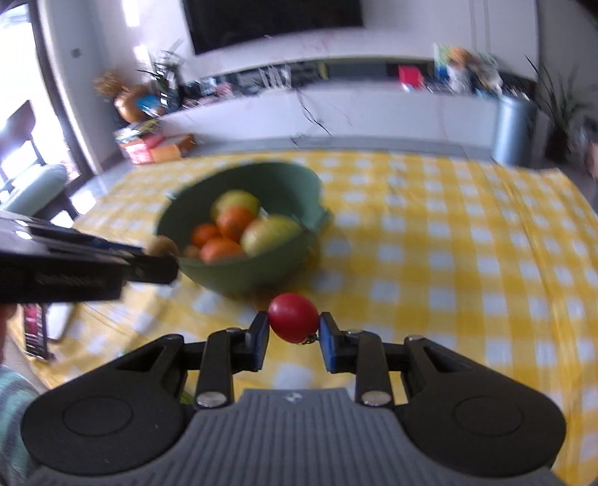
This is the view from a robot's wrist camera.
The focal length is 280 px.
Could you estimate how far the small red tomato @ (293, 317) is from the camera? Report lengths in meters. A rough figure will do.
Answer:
Its depth is about 0.14 m.
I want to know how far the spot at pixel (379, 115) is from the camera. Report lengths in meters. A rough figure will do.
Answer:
Roughly 1.45 m from the viewpoint.
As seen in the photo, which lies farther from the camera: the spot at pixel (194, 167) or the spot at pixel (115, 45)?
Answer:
The spot at pixel (115, 45) is more distant.
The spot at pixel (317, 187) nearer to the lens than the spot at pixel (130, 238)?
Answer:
Yep
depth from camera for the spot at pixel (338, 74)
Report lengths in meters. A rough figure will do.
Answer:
Its depth is about 1.59 m.
